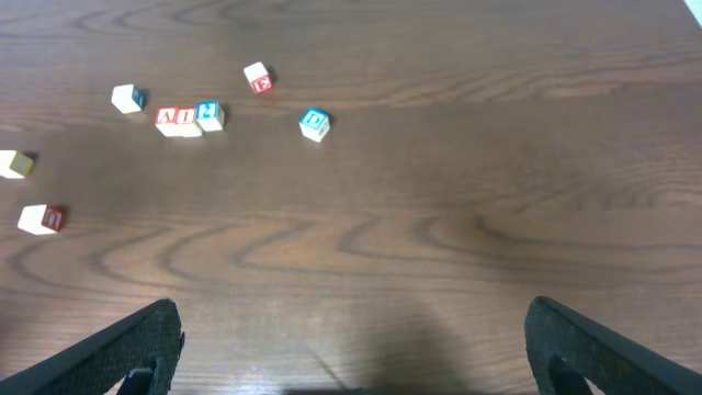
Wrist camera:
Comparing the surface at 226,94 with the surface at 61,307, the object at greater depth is the surface at 226,94.
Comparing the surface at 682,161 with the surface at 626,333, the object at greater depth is the surface at 682,161.
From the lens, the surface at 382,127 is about 514 millimeters away.
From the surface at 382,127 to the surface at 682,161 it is 391 millimeters.
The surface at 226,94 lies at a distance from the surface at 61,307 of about 365 millimeters.
